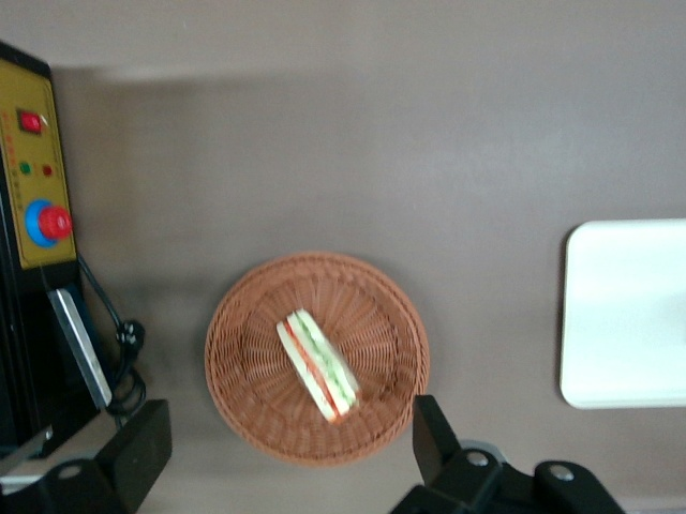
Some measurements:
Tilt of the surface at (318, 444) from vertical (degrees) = 44 degrees
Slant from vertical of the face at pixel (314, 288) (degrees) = 82 degrees
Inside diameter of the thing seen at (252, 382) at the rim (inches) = 10.7 in
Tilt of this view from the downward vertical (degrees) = 8 degrees
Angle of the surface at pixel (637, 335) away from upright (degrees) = 88 degrees
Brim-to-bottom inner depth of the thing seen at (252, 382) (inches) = 1.6 in
